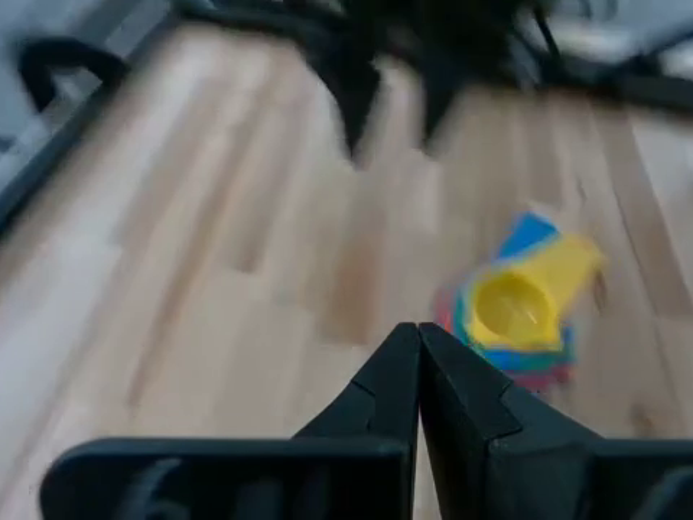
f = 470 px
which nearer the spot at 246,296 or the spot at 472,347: the spot at 472,347
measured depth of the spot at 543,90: 547 mm
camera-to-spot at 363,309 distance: 347 mm
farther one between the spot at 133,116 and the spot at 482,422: the spot at 133,116
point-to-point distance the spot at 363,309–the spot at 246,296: 86 mm
